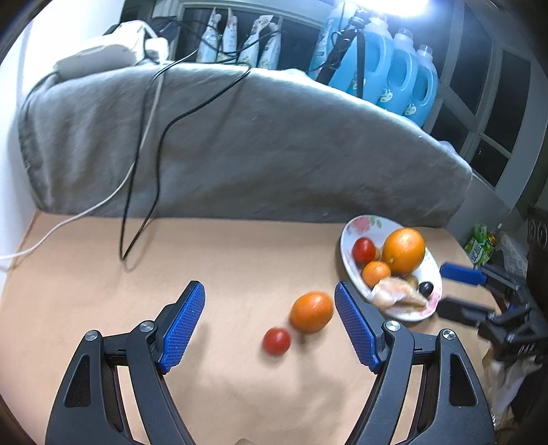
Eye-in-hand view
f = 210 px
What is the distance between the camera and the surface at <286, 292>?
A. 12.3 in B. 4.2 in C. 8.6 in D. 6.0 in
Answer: C.
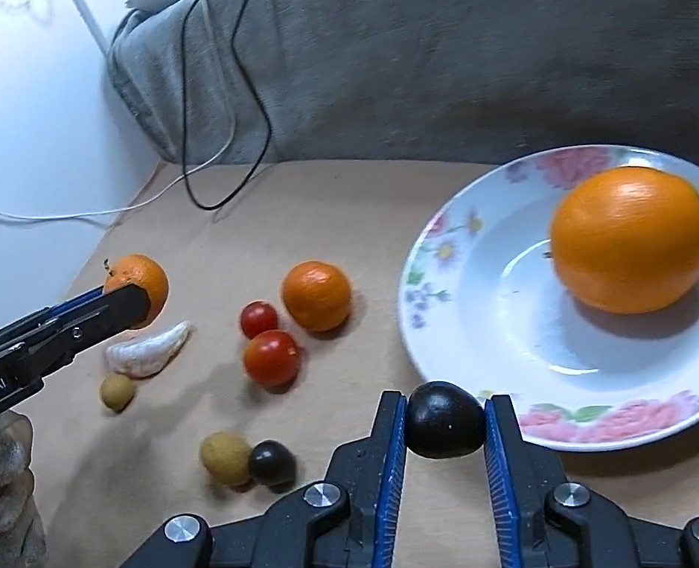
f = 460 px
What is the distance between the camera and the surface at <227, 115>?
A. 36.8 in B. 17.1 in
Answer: B.
